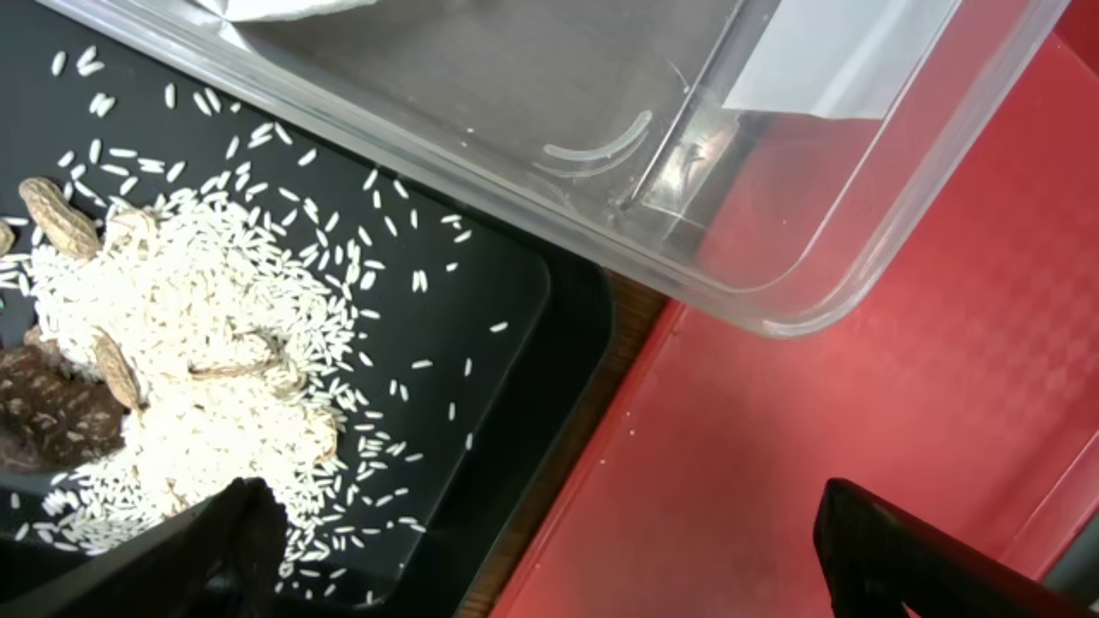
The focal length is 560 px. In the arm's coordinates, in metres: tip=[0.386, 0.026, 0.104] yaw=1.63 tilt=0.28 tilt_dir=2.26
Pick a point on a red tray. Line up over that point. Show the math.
Red tray: at (929, 402)
Spot straight below the gripper: (476, 317)
Error right in the picture ≈ 0.218 m
Error up in the picture ≈ -0.059 m
Picture right, in the arm's axes = (cos(yaw), sin(yaw)) = (cos(1.63), sin(1.63)) = (-0.059, 0.998)
Picture up, in the arm's axes = (-sin(yaw), cos(yaw)) = (-0.998, -0.059)
Move = error right × picture right + error up × picture up = 0.218 × (-0.059, 0.998) + (-0.059) × (-0.998, -0.059) = (0.046, 0.221) m
New position = tip + move = (0.386, 0.026) + (0.046, 0.221) = (0.432, 0.247) m
Distance to move = √(0.046² + 0.221²) = 0.226 m
Already lined up (within 0.02 m)? 0.226 ≥ 0.02, so no
